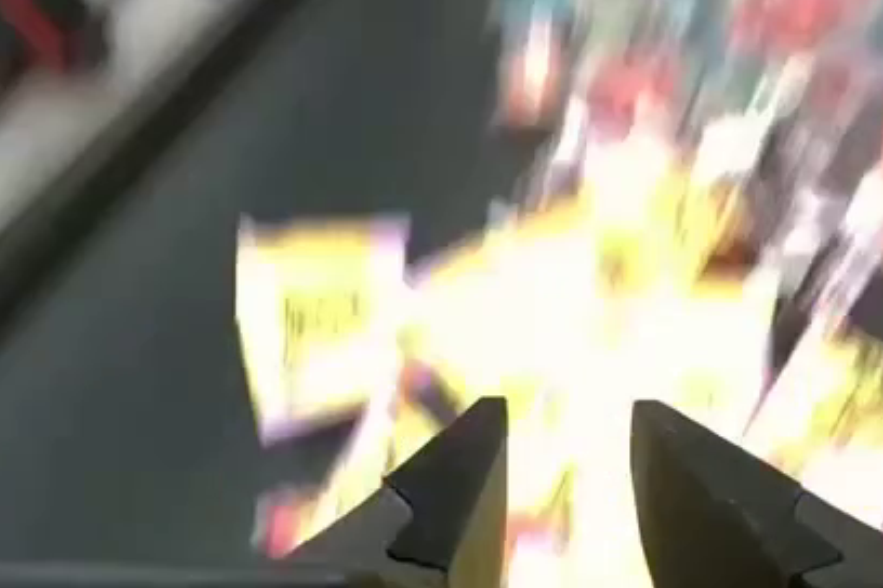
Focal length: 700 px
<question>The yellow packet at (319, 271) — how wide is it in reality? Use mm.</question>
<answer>62 millimeters</answer>
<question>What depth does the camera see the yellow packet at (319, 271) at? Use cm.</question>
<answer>It's 29.2 centimeters away.</answer>
